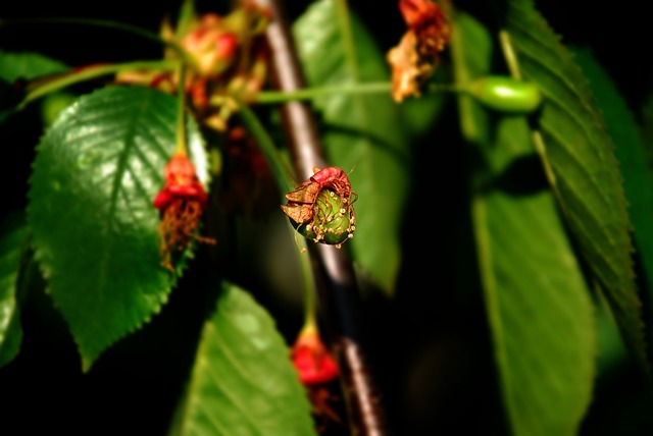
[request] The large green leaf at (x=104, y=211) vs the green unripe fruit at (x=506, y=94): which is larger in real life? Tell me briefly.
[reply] The large green leaf is larger.
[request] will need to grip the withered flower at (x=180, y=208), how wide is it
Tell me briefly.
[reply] Best guess: 8 mm.
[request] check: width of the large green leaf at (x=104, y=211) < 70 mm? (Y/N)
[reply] Y
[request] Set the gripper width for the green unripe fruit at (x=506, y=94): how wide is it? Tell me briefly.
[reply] Something like 6 mm.
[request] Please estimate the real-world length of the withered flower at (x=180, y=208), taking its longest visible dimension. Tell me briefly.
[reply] around 19 mm
